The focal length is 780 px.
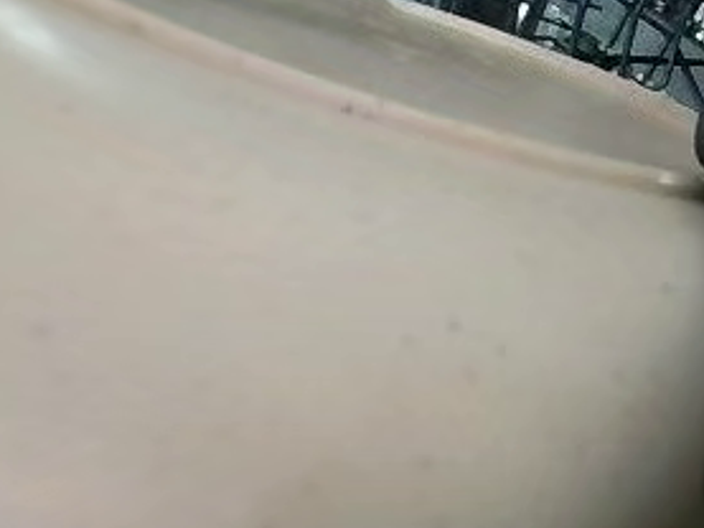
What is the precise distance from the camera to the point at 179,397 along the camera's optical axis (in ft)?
0.227

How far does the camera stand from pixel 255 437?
0.069 metres

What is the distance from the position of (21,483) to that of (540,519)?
4.3cm

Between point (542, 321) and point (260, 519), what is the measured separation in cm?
3.1

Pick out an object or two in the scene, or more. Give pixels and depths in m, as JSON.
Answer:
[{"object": "cream plate", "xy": [151, 316], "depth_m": 0.071}]

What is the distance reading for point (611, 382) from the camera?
0.237ft

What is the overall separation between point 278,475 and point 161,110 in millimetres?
37

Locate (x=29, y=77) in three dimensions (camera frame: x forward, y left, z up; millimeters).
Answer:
(80, 30, 18)

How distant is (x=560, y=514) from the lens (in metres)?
0.068

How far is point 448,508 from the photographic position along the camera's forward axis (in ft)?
0.221

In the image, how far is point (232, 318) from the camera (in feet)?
0.235

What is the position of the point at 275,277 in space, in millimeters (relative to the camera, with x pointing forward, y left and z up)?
(73, 7, -1)

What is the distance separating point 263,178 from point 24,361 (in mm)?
25

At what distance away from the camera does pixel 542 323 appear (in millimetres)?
74

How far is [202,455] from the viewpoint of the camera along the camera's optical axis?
6.8 centimetres
